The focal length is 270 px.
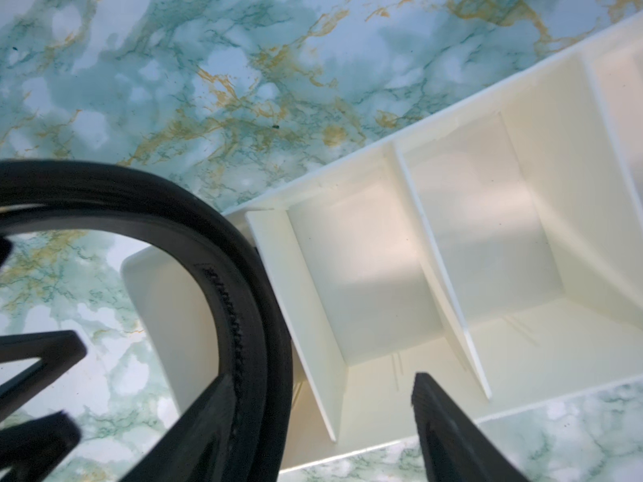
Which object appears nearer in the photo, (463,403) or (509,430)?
(463,403)

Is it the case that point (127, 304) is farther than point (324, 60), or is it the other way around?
point (127, 304)

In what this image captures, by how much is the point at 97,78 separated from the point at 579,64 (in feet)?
0.969

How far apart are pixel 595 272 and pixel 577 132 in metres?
0.067

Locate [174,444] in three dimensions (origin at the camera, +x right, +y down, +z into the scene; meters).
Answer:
(-0.035, 0.045, 0.064)

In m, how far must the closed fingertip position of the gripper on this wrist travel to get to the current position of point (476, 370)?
0.079

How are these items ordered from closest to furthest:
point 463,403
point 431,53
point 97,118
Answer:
point 463,403 < point 431,53 < point 97,118

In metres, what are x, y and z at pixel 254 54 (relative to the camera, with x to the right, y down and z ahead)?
(-0.046, -0.121, 0.184)

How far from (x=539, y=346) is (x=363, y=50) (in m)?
0.189

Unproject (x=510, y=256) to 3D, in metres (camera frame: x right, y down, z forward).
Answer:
(0.117, 0.009, 0.171)

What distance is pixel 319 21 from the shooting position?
17.7 centimetres

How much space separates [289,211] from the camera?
0.619 feet

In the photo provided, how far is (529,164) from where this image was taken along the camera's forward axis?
0.159m

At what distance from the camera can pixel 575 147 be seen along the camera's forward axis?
0.407ft

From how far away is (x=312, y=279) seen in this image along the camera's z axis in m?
0.190

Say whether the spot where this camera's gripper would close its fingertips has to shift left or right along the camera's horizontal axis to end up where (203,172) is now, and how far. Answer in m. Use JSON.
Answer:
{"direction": "left", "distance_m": 0.085}

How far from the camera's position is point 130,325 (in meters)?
0.213

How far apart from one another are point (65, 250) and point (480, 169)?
1.036ft

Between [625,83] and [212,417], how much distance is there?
25.7 cm

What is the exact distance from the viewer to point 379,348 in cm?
18.8

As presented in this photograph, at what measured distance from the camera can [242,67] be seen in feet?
0.610

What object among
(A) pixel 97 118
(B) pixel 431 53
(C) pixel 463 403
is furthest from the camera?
(A) pixel 97 118

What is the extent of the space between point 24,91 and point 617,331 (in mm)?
416

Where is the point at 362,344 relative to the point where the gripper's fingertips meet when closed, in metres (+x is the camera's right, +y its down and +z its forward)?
(0.030, 0.018, 0.093)

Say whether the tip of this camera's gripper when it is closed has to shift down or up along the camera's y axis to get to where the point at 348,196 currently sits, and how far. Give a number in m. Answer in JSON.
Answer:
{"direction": "up", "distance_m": 0.077}

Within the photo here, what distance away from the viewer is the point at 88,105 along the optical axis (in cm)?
20.4
